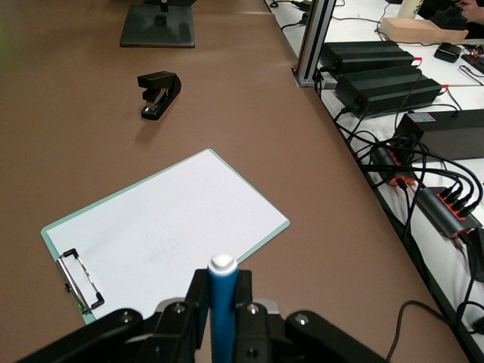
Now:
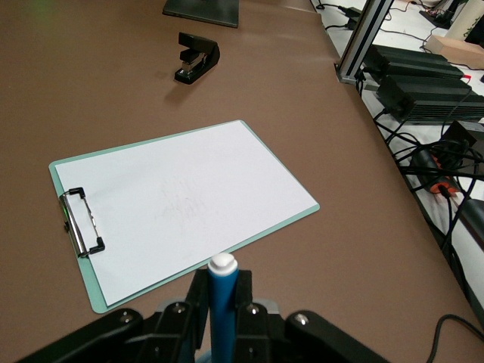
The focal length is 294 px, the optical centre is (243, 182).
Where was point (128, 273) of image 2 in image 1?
hidden
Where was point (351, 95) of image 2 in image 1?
[311, 99]
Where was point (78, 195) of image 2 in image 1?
[72, 256]
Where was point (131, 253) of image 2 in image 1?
[128, 301]
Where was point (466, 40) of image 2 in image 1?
[418, 13]
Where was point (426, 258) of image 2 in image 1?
[389, 252]
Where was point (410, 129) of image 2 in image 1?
[369, 124]
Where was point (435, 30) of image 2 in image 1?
[388, 7]
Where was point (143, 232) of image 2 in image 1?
[135, 279]
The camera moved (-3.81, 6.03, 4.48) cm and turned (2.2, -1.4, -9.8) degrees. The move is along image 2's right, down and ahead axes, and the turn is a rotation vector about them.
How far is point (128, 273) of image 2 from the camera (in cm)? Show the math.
In image 1: hidden, so can't triangulate
Estimated depth ≈ 30.5 cm
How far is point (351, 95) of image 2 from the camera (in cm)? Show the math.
In image 1: (311, 99)
Lens distortion: small
Corrected for the turn = (311, 99) rotated by (-2.2, 1.4, 9.8) degrees = (330, 124)
Disparity in y = 124 − 95 = 29 px
Pixels from centre = 124 − 182 = -58 px
Depth = (focal length × move down − pixels from centre × move ahead) / disparity = (294 × 6.03 − (-58) × 4.48) / 29 = (1772.82 − (-259.84)) / 29 = 2032.66 / 29 = 70.1 cm
